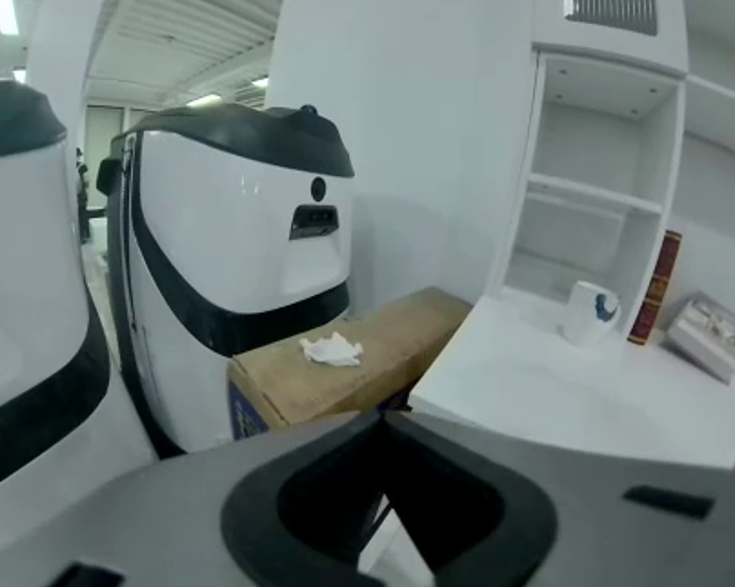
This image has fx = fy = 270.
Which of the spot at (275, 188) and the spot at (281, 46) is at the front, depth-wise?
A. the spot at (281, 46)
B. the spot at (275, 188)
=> B
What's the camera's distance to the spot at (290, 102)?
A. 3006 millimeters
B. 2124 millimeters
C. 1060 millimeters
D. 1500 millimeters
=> C
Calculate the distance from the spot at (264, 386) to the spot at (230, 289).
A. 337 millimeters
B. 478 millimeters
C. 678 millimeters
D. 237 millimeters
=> D
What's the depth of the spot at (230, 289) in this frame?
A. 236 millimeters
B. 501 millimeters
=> B
